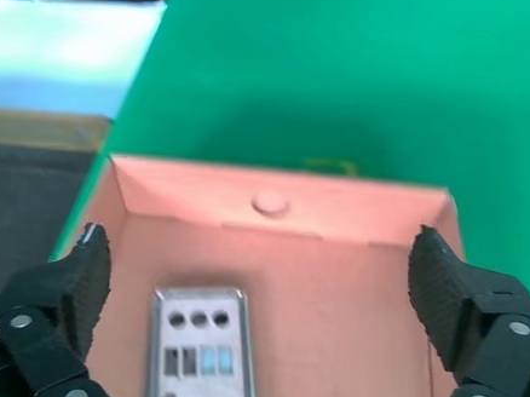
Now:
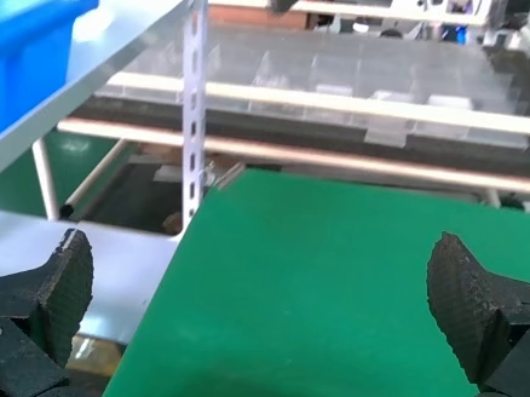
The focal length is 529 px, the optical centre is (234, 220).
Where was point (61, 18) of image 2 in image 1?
out of view
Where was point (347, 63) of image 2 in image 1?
out of view
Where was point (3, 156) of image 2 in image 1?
out of view
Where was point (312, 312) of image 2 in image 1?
[362, 37]
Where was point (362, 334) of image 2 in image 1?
[433, 56]
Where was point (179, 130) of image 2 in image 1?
out of view
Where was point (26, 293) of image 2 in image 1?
on the gripper
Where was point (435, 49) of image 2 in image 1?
out of view
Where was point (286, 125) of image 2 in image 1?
out of view
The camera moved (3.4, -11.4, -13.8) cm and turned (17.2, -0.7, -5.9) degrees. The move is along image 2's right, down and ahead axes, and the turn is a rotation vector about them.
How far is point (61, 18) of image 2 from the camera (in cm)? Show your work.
Same point in image 1: out of view, so can't triangulate
Depth by eye: about 29.2 cm
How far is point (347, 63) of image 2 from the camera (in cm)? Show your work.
Same point in image 1: out of view, so can't triangulate
Depth by eye: about 115.5 cm
